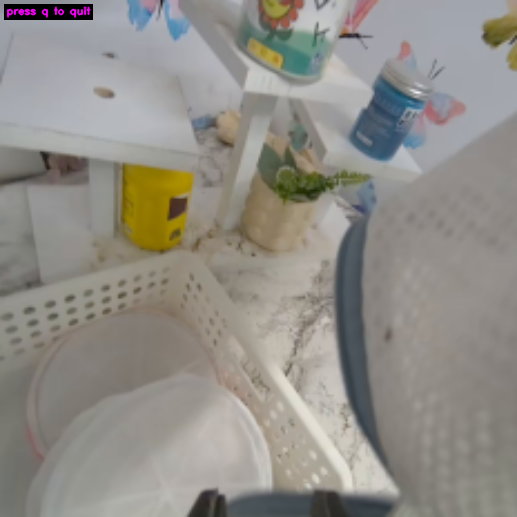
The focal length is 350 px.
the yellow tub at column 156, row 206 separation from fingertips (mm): 331
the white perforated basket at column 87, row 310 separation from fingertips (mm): 267
